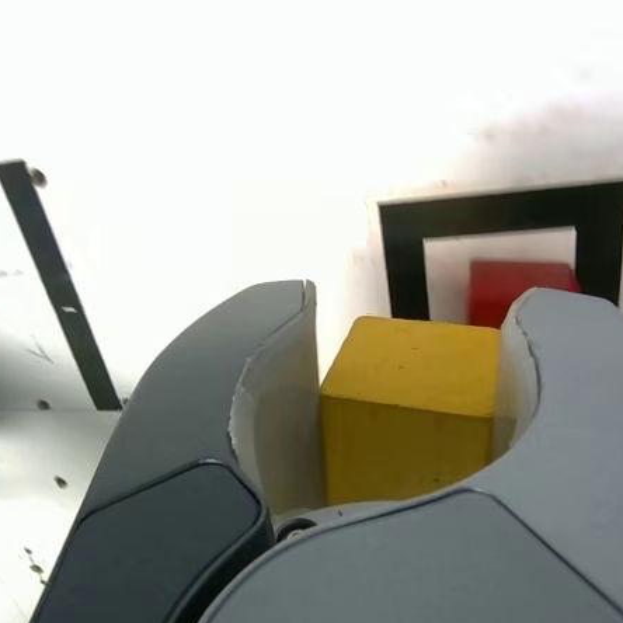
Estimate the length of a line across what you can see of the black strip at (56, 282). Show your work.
Physical size ~ 14.8 cm
Edge pixels: (8, 162), (107, 410)
Size in the image = sqrt((107 - 8)**2 + (410 - 162)**2) = 267 px
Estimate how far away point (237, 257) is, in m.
0.265
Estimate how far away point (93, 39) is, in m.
0.233
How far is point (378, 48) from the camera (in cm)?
20.8
